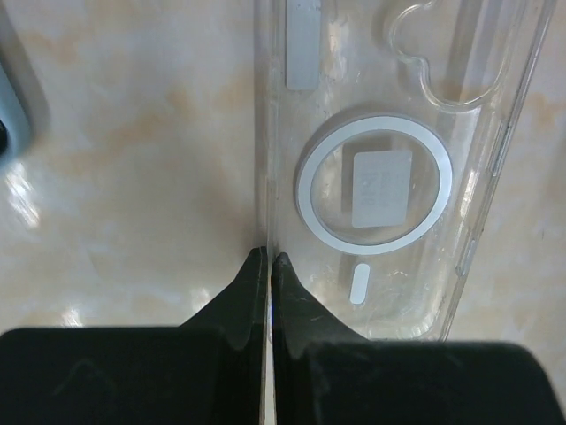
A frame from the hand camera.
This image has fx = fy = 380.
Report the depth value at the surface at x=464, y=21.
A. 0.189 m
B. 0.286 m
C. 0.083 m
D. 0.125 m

D

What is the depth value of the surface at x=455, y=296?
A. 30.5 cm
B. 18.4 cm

B

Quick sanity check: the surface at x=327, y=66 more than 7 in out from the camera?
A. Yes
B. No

B

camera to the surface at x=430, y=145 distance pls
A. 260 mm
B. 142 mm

B

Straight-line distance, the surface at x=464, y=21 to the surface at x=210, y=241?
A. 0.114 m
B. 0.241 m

A

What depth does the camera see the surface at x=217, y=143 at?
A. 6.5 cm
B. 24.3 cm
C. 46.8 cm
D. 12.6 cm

D

